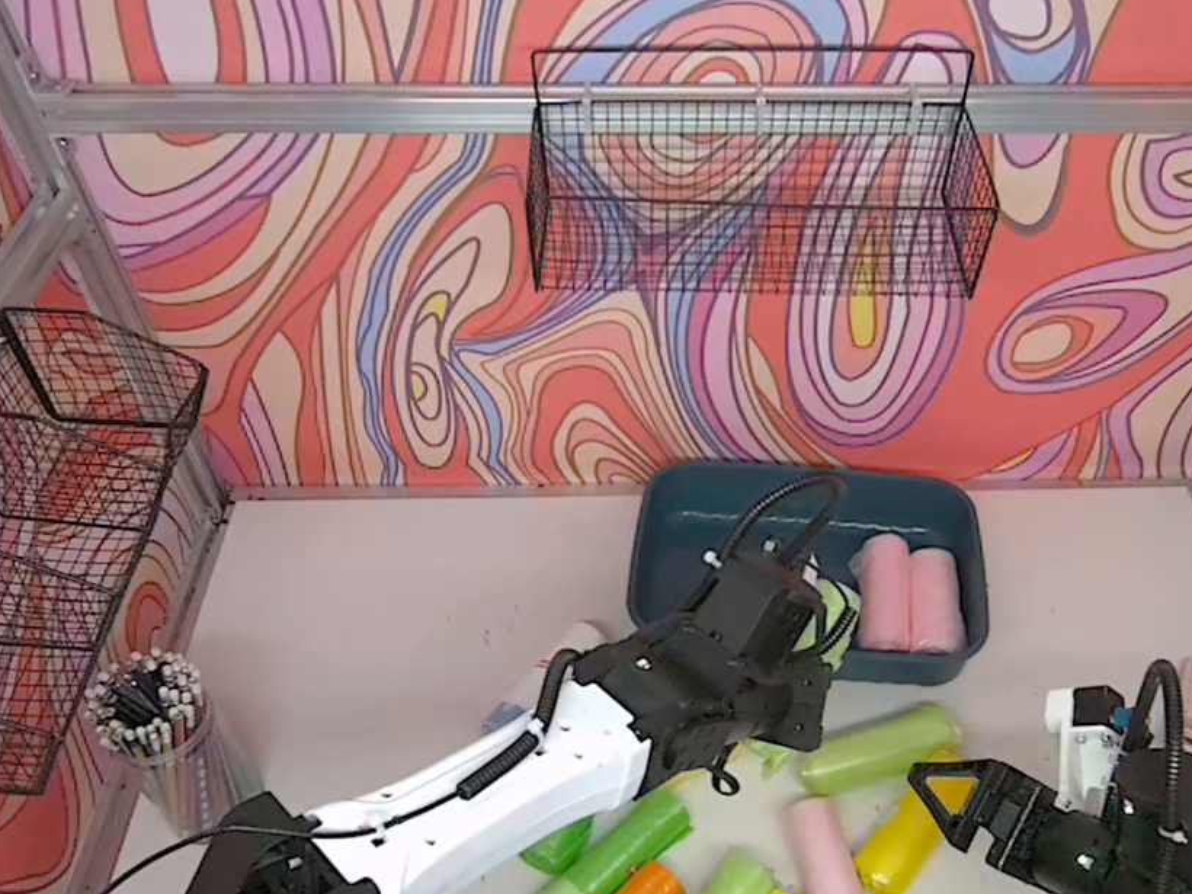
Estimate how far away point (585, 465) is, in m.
1.23
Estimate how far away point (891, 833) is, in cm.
92.5
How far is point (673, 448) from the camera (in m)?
1.23
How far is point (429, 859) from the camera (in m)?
0.48
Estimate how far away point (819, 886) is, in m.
0.90
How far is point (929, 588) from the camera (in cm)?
109.2
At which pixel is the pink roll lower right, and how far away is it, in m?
(935, 617), 1.066 m
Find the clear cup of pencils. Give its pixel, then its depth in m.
(153, 705), 0.871 m
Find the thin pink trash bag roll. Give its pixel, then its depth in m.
(824, 849), 0.905 m
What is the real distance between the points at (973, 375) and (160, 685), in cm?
85.2
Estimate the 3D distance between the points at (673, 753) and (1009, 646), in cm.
60.7
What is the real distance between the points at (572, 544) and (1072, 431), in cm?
59.0
